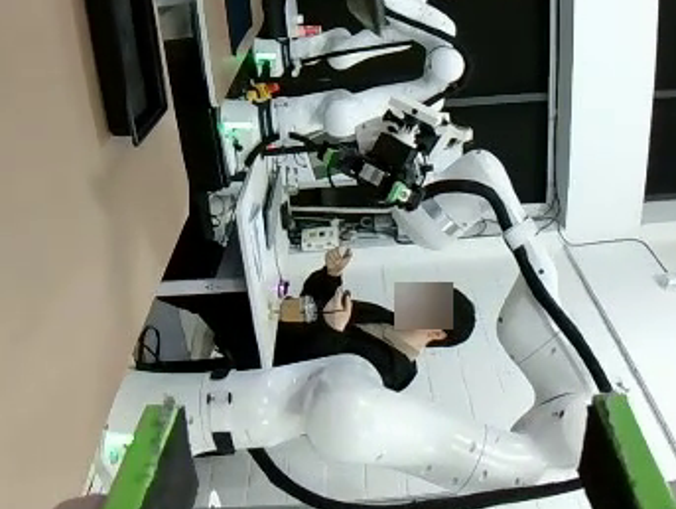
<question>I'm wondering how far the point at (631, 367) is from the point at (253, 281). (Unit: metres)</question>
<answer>2.79 metres</answer>
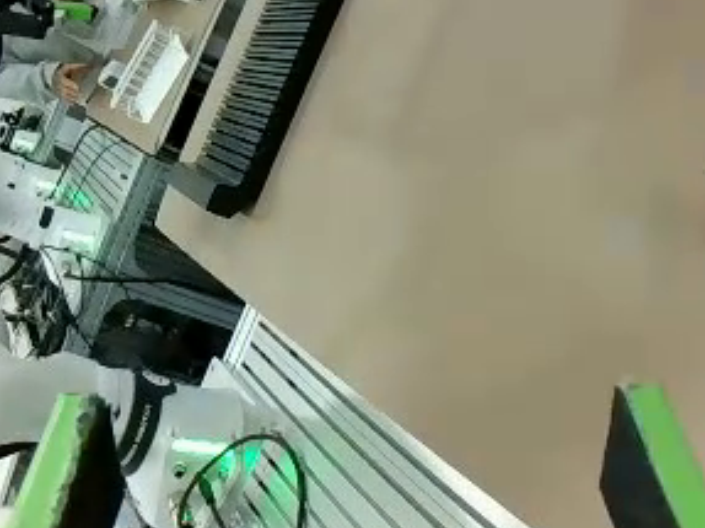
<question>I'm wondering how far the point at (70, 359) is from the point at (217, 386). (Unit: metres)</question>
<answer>0.22 metres</answer>
